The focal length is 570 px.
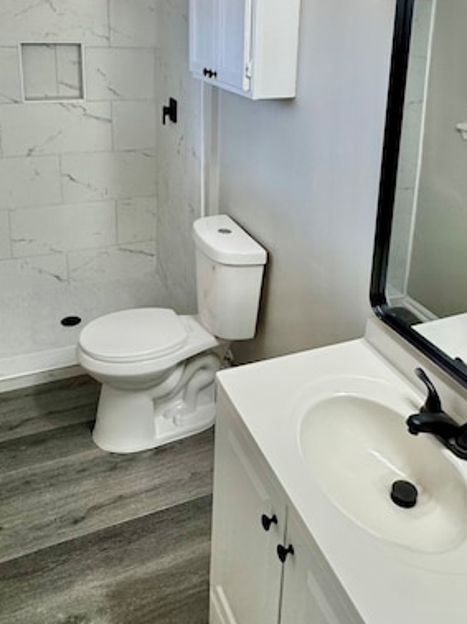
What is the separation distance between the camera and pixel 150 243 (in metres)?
3.51

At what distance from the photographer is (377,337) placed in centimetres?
156

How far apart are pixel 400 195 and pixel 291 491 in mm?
711

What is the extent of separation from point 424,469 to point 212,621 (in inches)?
31.2

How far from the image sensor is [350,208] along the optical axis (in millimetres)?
1587

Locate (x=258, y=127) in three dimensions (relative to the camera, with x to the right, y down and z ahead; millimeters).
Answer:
(92, -682, 1994)

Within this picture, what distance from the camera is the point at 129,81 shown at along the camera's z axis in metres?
2.99

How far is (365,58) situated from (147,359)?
137 cm

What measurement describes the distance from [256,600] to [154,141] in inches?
95.2

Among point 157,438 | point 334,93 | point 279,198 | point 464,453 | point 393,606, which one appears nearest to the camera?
point 393,606

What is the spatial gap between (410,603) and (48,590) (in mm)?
1298

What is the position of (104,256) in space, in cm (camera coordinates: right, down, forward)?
(-76, -36, 344)

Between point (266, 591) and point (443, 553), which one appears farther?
point (266, 591)

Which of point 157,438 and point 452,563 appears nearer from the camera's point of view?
point 452,563

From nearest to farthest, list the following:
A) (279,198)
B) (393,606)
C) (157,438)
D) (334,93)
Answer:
1. (393,606)
2. (334,93)
3. (279,198)
4. (157,438)

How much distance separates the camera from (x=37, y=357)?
2.86 meters

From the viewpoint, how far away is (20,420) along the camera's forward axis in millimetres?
2624

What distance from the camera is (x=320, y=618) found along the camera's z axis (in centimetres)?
115

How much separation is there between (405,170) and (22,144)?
2319mm

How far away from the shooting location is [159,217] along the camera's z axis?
3373 mm

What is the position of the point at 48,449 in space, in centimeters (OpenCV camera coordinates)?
(-71, 49, 247)

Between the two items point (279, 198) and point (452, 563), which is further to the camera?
point (279, 198)

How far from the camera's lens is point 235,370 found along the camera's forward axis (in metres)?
1.45
